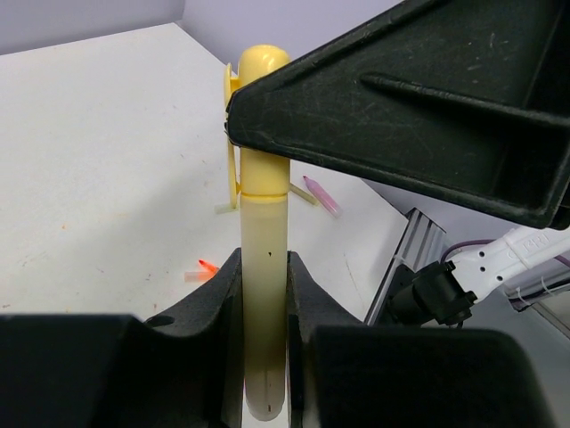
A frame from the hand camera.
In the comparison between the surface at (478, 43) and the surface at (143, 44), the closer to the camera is the surface at (478, 43).
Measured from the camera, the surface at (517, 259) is 43 cm away.
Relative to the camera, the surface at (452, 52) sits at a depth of 9 cm.
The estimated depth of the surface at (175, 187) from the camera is 54 cm.
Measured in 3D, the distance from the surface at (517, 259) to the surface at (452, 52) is 44 cm.
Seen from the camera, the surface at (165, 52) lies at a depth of 71 cm.
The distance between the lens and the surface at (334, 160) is 9 cm.
